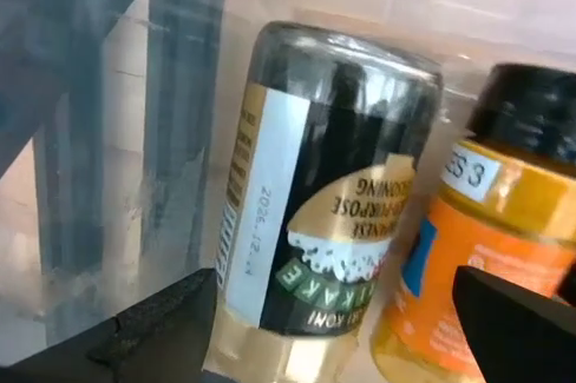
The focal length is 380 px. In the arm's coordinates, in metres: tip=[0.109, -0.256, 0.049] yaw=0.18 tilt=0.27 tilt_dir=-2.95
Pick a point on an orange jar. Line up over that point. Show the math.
Orange jar: pixel (486, 236)
Spot straight below the gripper: (339, 274)
Error right in the image ≈ 0.041 m
Error up in the image ≈ 0.011 m
Image right, in the arm's axes = (cos(yaw), sin(yaw)) = (cos(0.18), sin(0.18)) = (0.984, 0.179)
Image up, in the arm's axes = (-sin(yaw), cos(yaw)) = (-0.179, 0.984)
Move = error right * image right + error up * image up = 0.041 * (0.984, 0.179) + 0.011 * (-0.179, 0.984) = (0.038, 0.018) m
Target = tip + move = (0.109, -0.256) + (0.038, 0.018) = (0.147, -0.238) m
Length of the move = sqrt(0.038^2 + 0.018^2) = 0.042 m
Lined up already (within 0.02 m)? 0.042 >= 0.02, so no
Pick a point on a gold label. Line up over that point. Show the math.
Gold label: pixel (309, 224)
Spot straight below the gripper: (339, 274)
Error right in the image ≈ -0.009 m
Error up in the image ≈ 0.016 m
Image right, in the arm's axes = (cos(yaw), sin(yaw)) = (cos(0.18), sin(0.18)) = (0.984, 0.179)
Image up, in the arm's axes = (-sin(yaw), cos(yaw)) = (-0.179, 0.984)
Move = error right * image right + error up * image up = -0.009 * (0.984, 0.179) + 0.016 * (-0.179, 0.984) = (-0.012, 0.014) m
Target = tip + move = (0.109, -0.256) + (-0.012, 0.014) = (0.097, -0.242) m
Length of the move = sqrt((-0.012)^2 + 0.014^2) = 0.018 m
Lined up already (within 0.02 m)? 0.018 < 0.02, so yes
